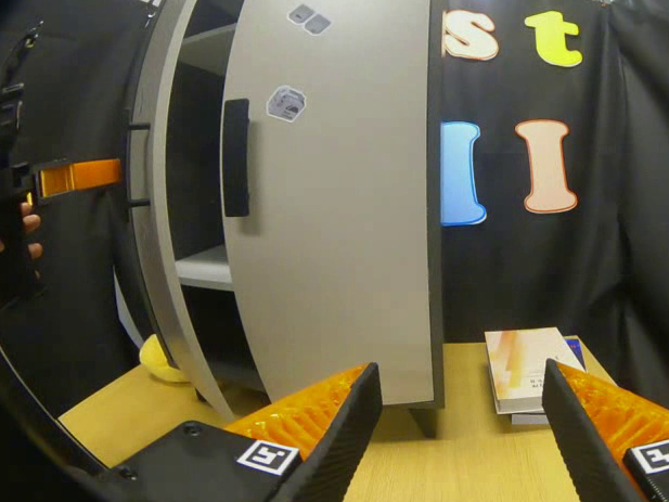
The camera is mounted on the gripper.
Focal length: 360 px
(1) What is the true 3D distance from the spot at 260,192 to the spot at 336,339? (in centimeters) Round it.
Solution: 24 centimeters.
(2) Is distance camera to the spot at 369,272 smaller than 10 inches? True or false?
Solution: False.
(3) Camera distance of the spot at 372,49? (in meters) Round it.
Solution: 0.35 meters.
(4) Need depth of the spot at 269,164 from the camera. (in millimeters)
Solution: 405 millimeters.
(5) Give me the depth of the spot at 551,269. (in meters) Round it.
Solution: 0.90 meters.
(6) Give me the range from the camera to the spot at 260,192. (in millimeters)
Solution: 417 millimeters.
